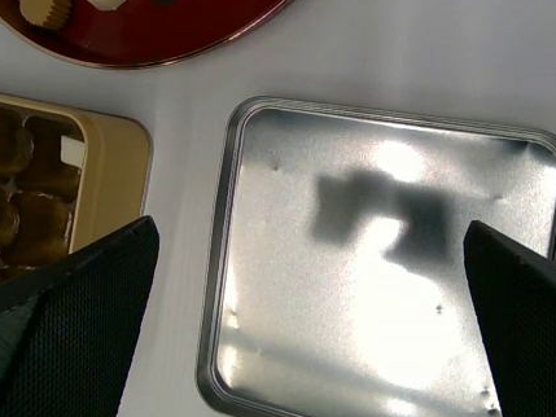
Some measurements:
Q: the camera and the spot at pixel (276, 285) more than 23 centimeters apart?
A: yes
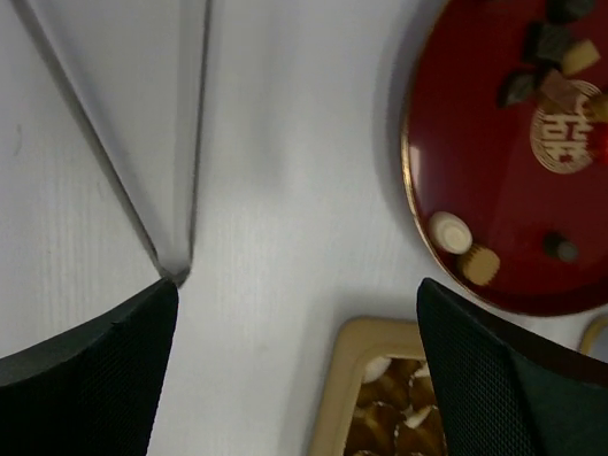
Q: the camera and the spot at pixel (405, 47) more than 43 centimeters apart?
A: no
